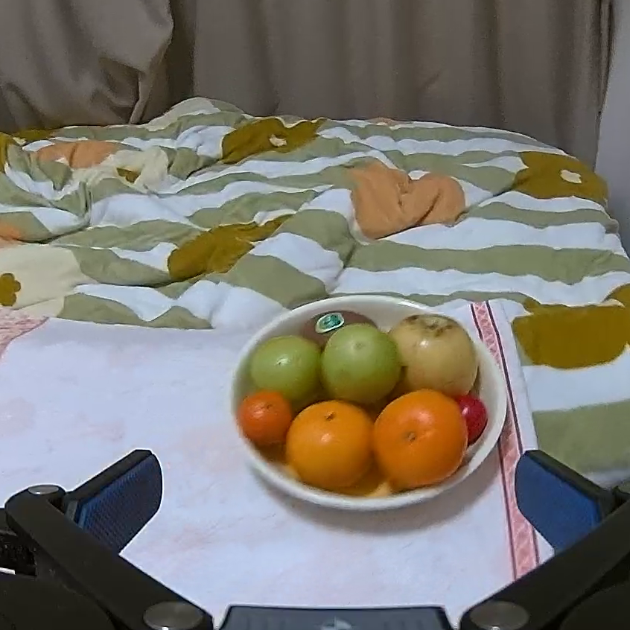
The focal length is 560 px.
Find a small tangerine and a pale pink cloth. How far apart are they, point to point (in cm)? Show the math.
Small tangerine: pixel (263, 415), depth ~ 36.1 cm
Pale pink cloth: pixel (118, 418), depth ~ 42.1 cm
Gap in the image plane ~ 12.8 cm
Depth gap = 42.1 - 36.1 = 6.0 cm
Total distance = sqrt(gap in the image plane**2 + depth gap**2) = sqrt(12.8**2 + 6.0**2) = 14.1 cm
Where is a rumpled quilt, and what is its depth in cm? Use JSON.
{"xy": [252, 217], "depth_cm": 98.8}
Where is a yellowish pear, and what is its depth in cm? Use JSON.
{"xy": [435, 354], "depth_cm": 37.9}
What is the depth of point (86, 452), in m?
0.393
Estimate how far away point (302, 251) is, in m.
0.845
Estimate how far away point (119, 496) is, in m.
0.105
